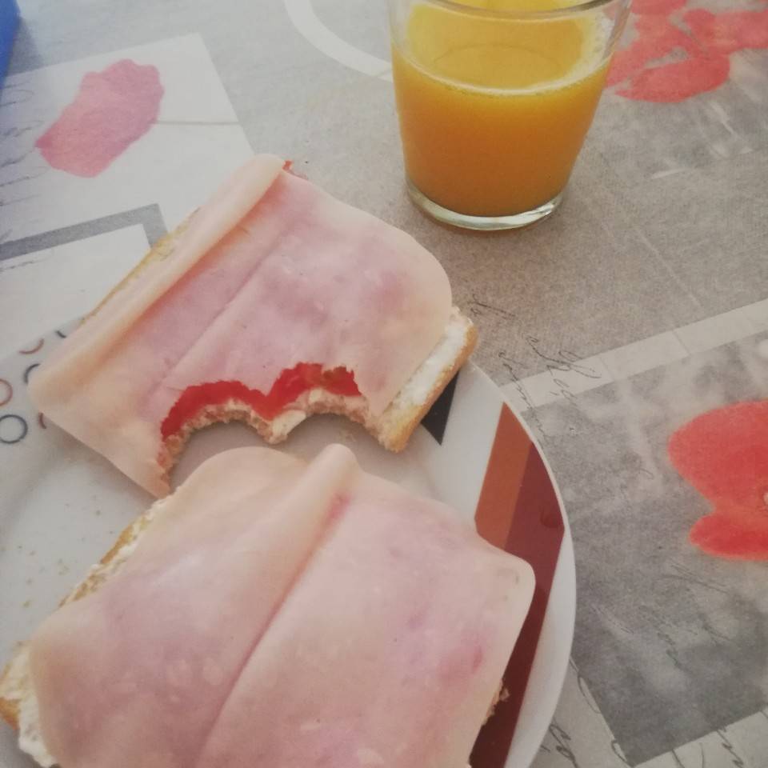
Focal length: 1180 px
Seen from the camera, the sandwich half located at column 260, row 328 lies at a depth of 32.6 centimetres.
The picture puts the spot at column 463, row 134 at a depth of 36.3 centimetres.
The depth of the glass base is 39.8 centimetres.
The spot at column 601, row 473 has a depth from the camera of 34.6 centimetres.
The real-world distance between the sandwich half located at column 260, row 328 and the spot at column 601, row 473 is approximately 10.8 centimetres.
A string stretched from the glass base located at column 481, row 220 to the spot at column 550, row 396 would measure 7.1 centimetres.
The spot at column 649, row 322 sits 38.2 centimetres from the camera.
